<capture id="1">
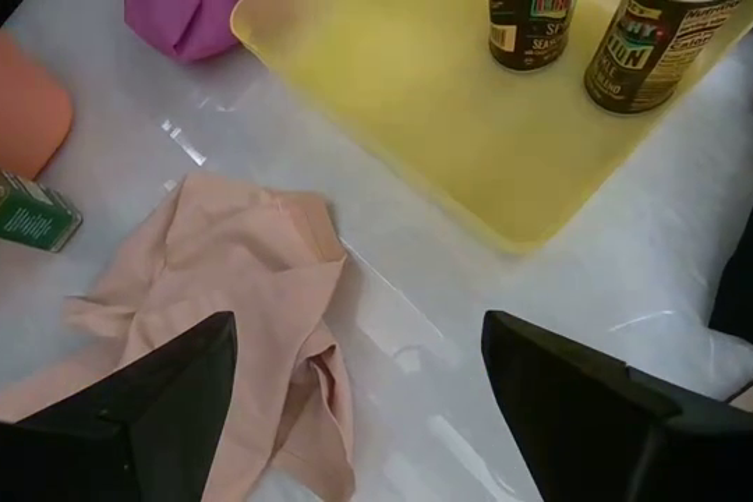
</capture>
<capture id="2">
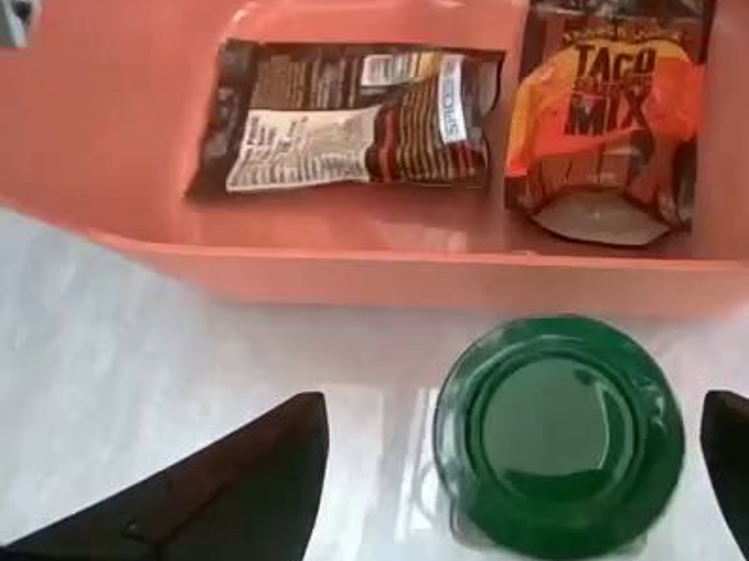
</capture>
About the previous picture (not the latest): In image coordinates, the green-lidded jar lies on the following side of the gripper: left.
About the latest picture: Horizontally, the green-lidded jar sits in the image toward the right.
